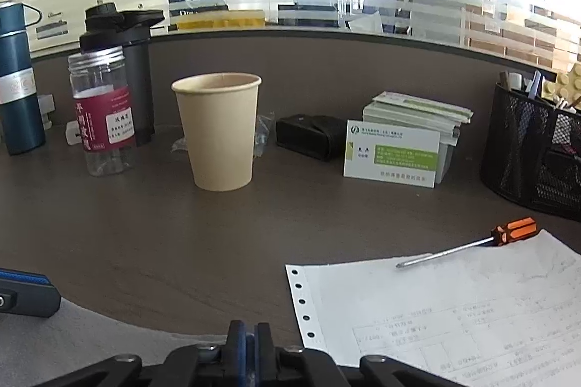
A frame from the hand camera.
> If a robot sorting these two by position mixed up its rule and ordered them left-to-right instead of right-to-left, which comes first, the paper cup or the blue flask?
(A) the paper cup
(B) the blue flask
B
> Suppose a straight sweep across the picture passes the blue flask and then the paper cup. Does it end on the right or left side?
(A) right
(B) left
A
